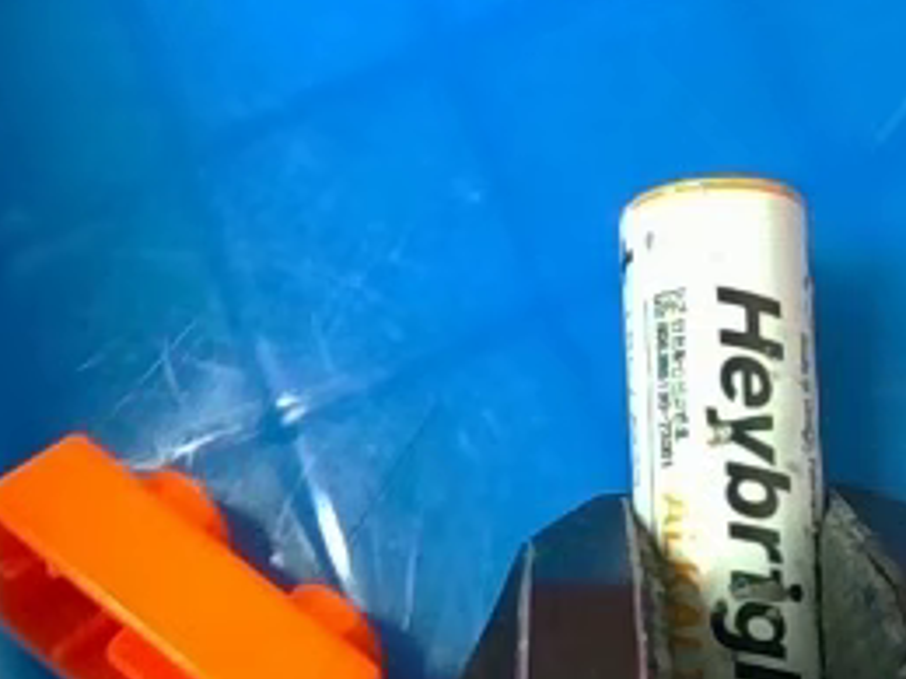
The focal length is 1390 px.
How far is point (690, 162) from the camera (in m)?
0.117
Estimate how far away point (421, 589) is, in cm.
11.1
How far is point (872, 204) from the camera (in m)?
0.113
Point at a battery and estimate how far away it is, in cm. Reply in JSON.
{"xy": [729, 523], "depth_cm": 9.3}
